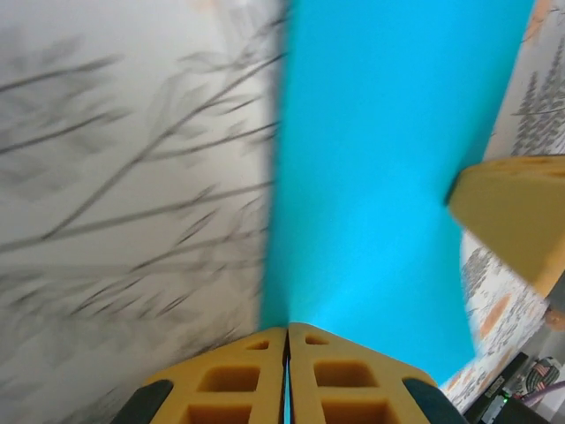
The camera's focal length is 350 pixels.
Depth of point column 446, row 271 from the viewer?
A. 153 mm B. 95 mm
A
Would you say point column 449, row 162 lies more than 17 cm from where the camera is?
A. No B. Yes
A
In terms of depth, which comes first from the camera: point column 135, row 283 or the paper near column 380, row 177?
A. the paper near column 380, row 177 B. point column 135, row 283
B
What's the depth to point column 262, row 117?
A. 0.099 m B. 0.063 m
B
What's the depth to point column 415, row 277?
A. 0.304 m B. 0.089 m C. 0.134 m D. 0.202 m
C
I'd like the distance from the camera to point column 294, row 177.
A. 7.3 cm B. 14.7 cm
A
